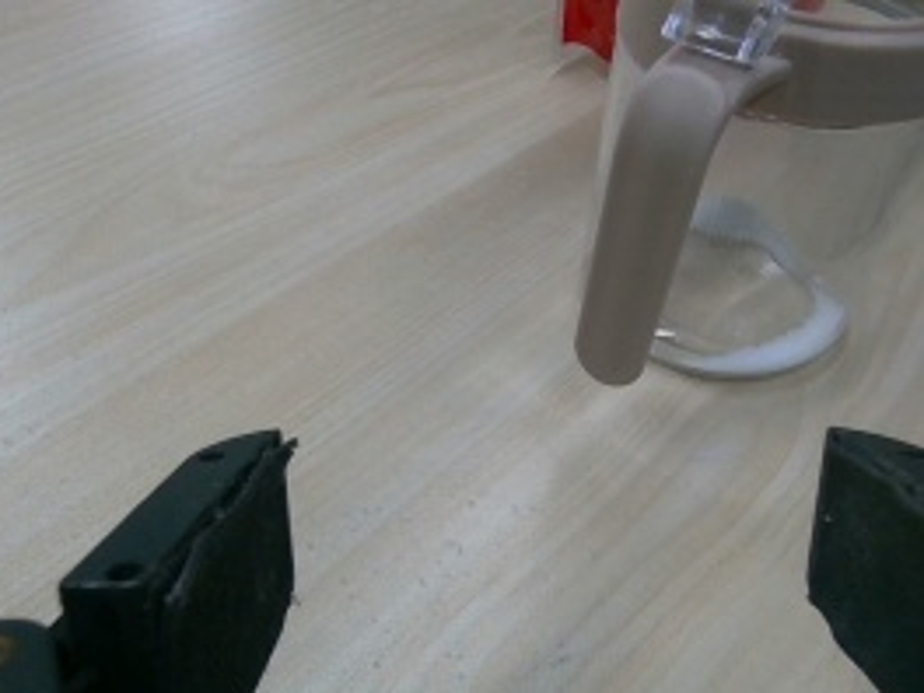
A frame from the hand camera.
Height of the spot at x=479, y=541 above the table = 0 mm
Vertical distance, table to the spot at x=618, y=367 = 30 mm
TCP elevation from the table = 61 mm
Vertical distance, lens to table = 152 mm
